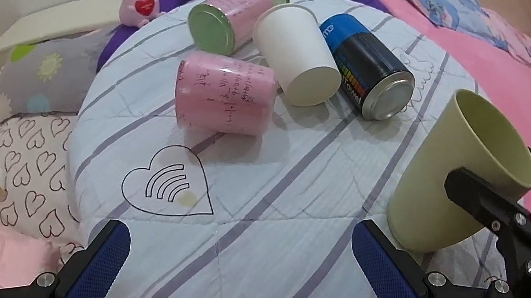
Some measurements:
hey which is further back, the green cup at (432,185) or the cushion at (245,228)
The cushion.
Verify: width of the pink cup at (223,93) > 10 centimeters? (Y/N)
N.
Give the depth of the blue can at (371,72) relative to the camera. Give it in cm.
~20.8 centimeters.
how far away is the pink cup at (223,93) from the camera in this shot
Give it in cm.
~18.0 centimeters.
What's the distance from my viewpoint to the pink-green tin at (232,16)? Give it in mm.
~251 millimeters.
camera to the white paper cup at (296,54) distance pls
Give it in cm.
~21.5 centimeters.
